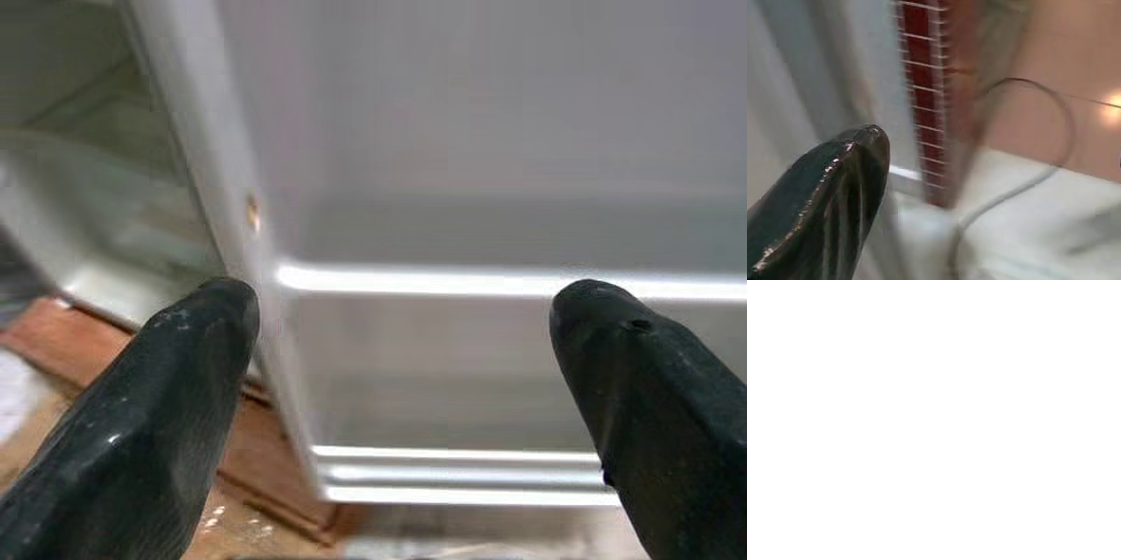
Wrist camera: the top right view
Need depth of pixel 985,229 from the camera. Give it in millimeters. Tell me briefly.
Estimated at 888 mm.
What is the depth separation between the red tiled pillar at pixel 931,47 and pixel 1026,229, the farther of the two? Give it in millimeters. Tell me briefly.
343 mm, approximately.
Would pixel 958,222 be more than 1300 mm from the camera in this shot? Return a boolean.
false
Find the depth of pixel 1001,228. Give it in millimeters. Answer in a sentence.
I'd say 887 mm.
